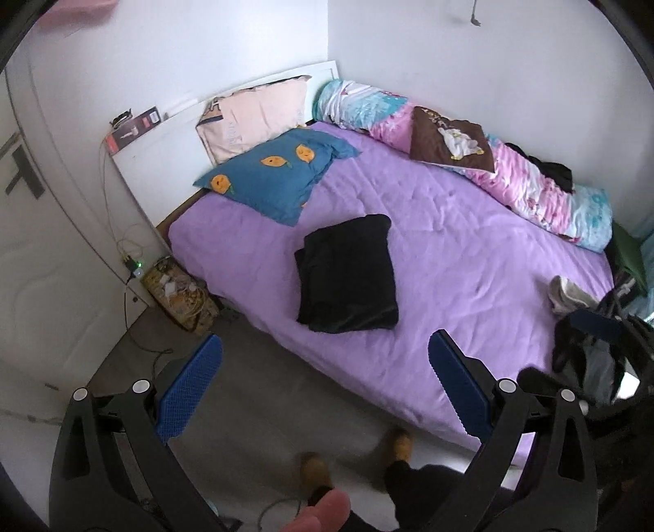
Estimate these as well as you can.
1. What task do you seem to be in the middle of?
Folding or tidying clothes in a bedroom.
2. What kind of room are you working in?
A bedroom
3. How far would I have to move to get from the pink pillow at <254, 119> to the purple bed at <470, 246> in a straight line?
105.8 centimetres
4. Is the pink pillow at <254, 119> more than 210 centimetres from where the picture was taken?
no
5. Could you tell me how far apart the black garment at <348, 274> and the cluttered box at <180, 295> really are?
76.8 centimetres
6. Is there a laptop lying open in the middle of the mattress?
No, there isn't.
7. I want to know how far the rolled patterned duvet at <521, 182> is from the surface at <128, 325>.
224.0 centimetres
